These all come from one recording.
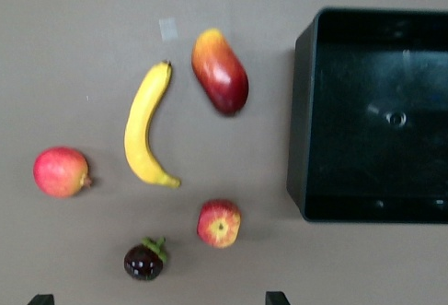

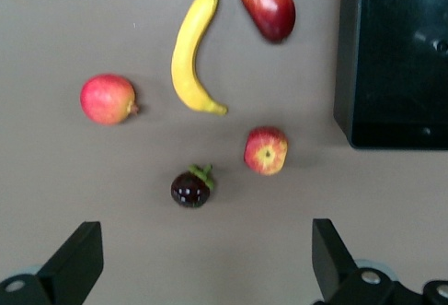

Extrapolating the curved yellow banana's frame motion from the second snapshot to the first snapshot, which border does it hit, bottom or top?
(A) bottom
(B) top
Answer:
(A)
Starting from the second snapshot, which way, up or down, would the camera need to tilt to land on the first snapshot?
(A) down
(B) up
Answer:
(B)
